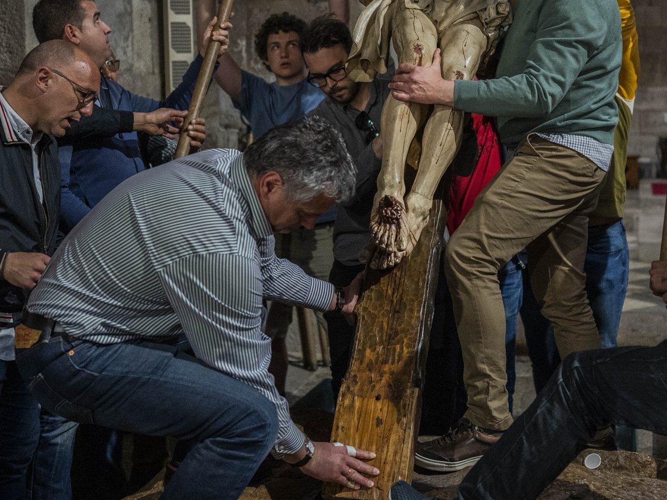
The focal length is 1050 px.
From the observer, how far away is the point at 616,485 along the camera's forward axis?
9.94 feet

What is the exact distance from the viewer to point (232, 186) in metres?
2.47

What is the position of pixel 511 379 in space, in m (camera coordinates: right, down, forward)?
(0.65, 0.47, 3.87)

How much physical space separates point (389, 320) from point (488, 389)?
1.21 ft

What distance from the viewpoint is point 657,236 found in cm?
974

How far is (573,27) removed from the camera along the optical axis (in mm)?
3057

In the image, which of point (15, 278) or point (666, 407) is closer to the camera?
point (666, 407)

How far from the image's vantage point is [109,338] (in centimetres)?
255

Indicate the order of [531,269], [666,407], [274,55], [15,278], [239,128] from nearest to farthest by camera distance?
[666,407], [15,278], [531,269], [274,55], [239,128]

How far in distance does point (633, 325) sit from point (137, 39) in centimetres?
351

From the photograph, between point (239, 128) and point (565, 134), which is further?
point (239, 128)

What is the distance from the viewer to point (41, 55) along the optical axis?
2.94 m

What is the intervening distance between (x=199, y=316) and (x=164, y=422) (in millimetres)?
263

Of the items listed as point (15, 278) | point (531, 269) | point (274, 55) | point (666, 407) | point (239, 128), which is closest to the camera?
point (666, 407)

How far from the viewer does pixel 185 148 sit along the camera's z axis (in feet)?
12.5

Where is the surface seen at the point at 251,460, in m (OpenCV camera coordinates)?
(-0.19, 0.48, 2.49)

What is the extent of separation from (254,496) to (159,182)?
1.17 metres

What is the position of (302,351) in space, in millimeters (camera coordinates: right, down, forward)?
(-169, 566, 6002)

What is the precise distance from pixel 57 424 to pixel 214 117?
3.68 metres

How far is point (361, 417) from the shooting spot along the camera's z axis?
3.09m

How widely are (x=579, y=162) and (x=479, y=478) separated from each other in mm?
1136

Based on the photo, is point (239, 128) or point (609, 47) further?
point (239, 128)

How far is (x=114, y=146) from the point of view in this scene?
3962 millimetres
